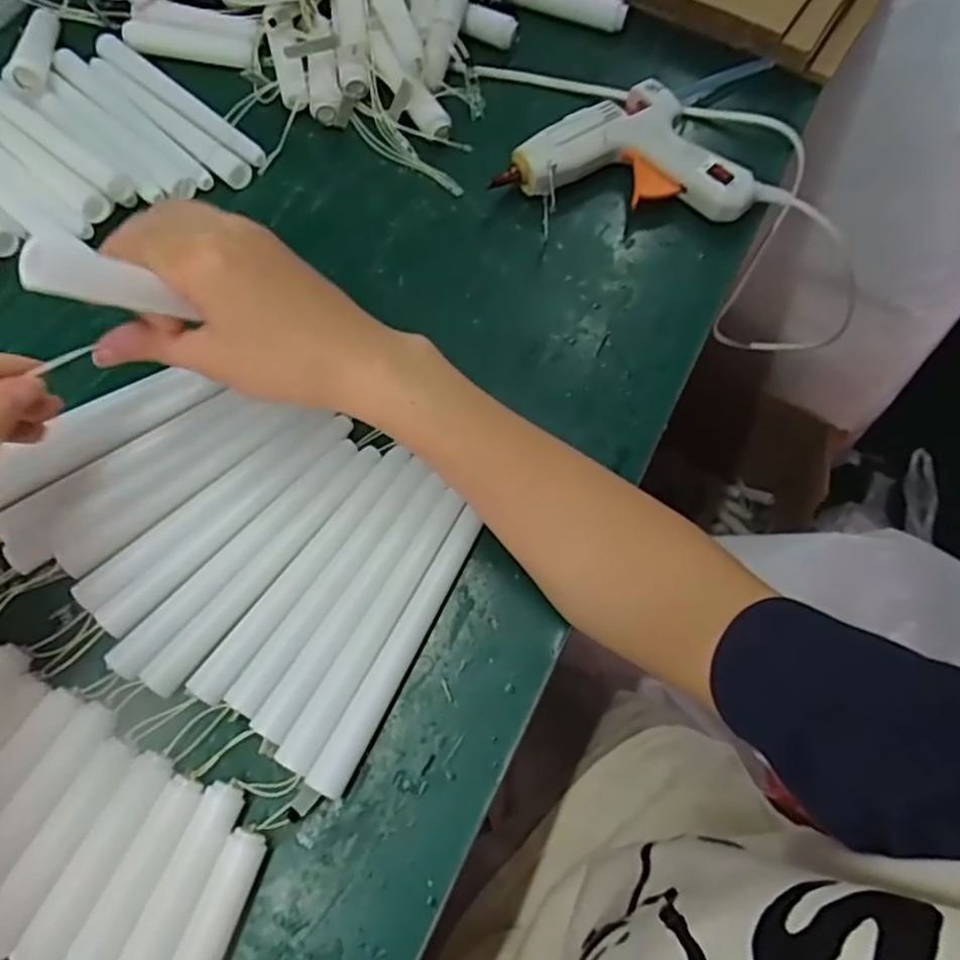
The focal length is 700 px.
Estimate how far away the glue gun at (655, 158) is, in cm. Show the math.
Edges: (510, 156), (785, 193)
Physical span: about 16.6 cm
Apparent span = sqrt((785 - 510)^2 + (193 - 156)^2) = 277 px
Distance = focal length * physical span / apparent span = 700 * 16.6 / 277 = 41.9 cm
